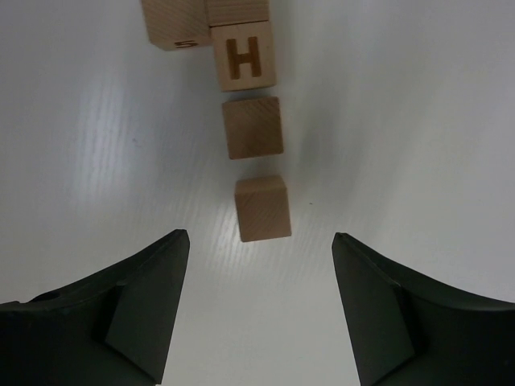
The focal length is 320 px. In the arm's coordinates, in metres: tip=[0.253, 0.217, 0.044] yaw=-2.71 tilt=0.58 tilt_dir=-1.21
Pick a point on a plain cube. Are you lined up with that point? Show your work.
Plain cube: at (263, 209)
Going straight down, the gripper lands at: (255, 223)
Error right in the picture ~ 0.005 m
Error up in the picture ~ 0.008 m
Picture right, in the arm's axes = (cos(yaw), sin(yaw)) = (cos(-2.71), sin(-2.71)) = (-0.908, -0.418)
Picture up, in the arm's axes = (-sin(yaw), cos(yaw)) = (0.418, -0.908)
Move = error right * picture right + error up * picture up = 0.005 * (-0.908, -0.418) + 0.008 * (0.418, -0.908) = (-0.001, -0.009) m
New position = tip + move = (0.253, 0.217) + (-0.001, -0.009) = (0.252, 0.208) m
Length of the move = sqrt((-0.001)**2 + (-0.009)**2) = 0.009 m
Lined up (within 0.02 m)? 0.009 < 0.02, so yes
